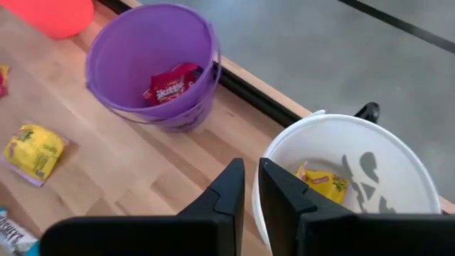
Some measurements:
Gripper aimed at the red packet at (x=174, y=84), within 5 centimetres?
no

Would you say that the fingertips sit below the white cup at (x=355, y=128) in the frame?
yes

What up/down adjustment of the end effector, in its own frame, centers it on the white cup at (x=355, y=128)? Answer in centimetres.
down 2.0 centimetres

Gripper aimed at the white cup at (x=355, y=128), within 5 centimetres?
no

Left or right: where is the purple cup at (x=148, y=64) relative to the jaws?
left

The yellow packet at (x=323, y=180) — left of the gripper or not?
no

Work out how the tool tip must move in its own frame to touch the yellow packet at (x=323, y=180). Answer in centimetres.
right 10.2 centimetres, down 10.5 centimetres, forward 14.8 centimetres

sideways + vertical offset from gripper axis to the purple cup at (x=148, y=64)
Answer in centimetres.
left 13.4 centimetres, up 2.5 centimetres

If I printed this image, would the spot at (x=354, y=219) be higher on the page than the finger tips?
no

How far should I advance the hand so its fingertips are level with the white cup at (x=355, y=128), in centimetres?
10.7 centimetres

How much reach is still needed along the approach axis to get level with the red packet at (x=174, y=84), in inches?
9.6 inches

